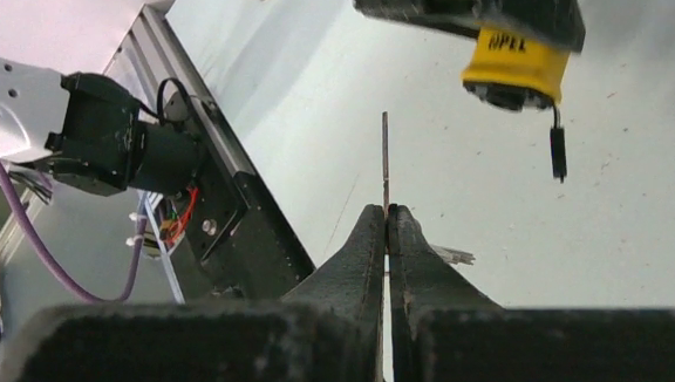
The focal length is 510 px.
For this image, is the camera closer to the surface at <161, 279> or not, when compared with the surface at <565, 304>? True or false?
False.
Of the two, the surface at <312, 125> and the surface at <653, 240>, which one is farther back?
The surface at <312, 125>.
Using depth, how far is the surface at <553, 87> from the surface at <565, 304>? Round it.
0.11 metres.
How far away does the surface at <553, 87> sit from the point where this was shot? Round it.
0.22 metres.
What is the distance between the camera and the surface at <191, 200>? Round it.
0.49 metres.
